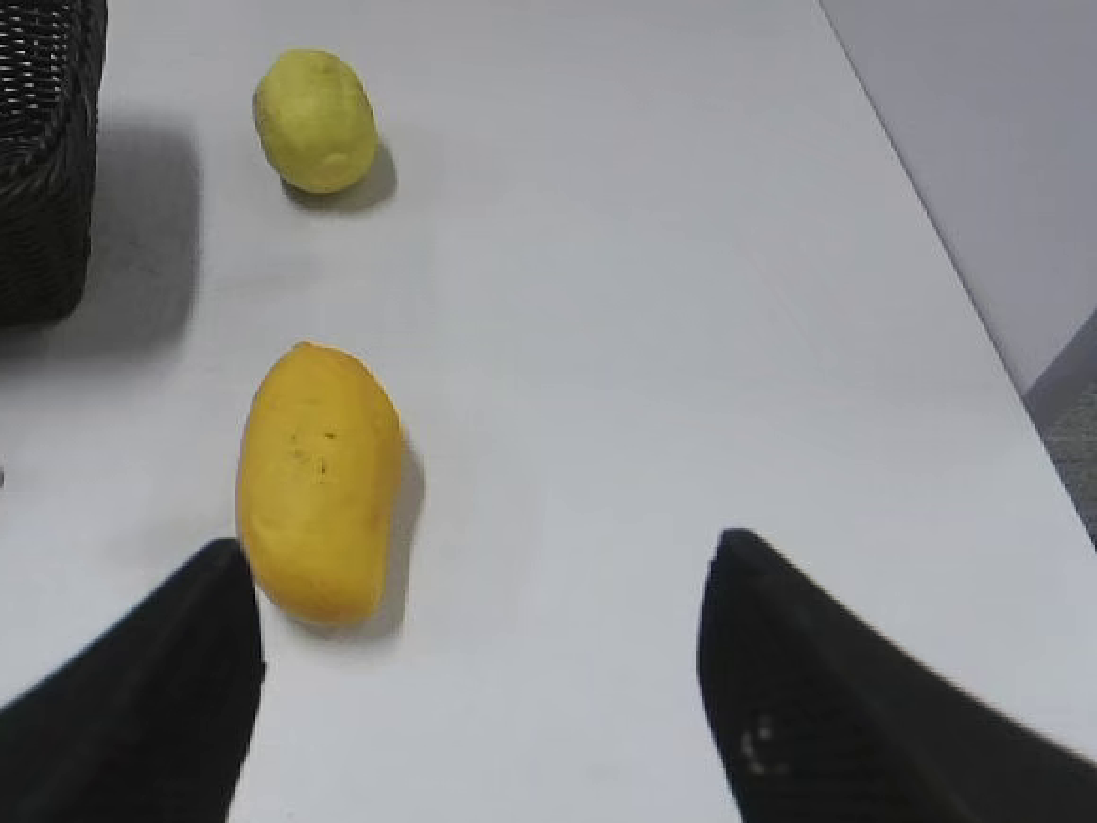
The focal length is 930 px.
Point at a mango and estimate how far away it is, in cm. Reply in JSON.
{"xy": [320, 483], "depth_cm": 31.0}
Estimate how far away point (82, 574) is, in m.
0.342
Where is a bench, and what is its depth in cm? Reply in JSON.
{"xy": [644, 284], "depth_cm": 43.2}
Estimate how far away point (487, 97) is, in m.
0.518
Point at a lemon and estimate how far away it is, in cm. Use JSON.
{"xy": [316, 120], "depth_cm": 43.2}
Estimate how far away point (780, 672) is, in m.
0.097
